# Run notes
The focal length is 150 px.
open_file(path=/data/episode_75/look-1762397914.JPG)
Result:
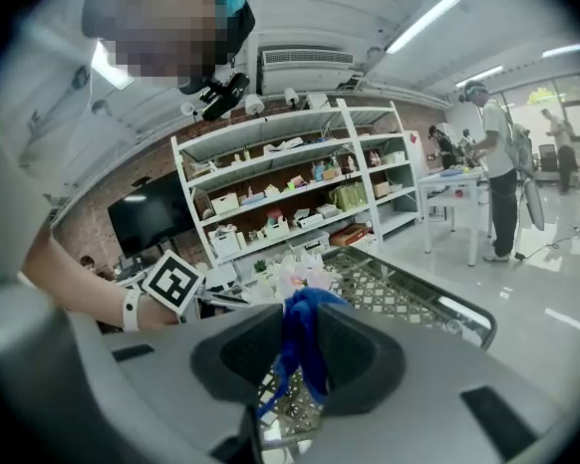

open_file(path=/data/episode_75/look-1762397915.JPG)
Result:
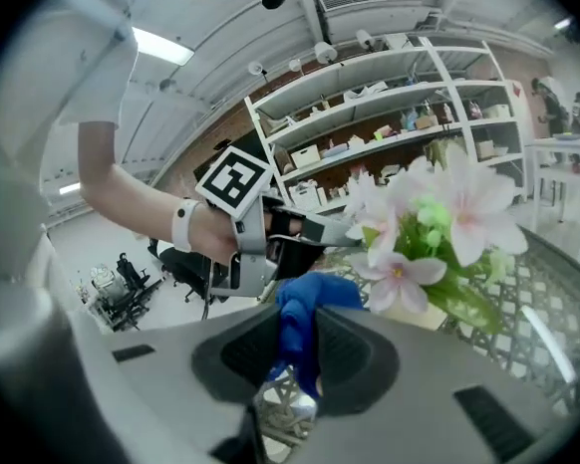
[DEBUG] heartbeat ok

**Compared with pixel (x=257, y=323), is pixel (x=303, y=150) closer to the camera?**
no

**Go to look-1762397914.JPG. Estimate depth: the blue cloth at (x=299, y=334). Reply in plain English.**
0.3 feet.

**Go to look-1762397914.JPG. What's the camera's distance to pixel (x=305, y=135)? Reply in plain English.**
About 6.7 feet from the camera.

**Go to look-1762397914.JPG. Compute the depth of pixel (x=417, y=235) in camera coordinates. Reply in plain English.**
5.7 feet or so.

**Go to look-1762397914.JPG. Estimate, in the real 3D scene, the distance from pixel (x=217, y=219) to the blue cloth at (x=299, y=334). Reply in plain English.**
~5.1 feet

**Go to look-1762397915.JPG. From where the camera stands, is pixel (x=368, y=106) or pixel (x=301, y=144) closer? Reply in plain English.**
It's pixel (x=368, y=106).

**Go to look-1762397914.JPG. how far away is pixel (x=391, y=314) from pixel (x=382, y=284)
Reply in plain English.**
Around 0.4 feet.

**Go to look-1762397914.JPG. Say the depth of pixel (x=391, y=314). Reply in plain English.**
0.9 feet, roughly.

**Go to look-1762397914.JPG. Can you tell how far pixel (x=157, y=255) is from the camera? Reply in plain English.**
6.2 feet from the camera.

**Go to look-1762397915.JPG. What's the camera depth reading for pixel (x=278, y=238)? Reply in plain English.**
0.6 feet, roughly.

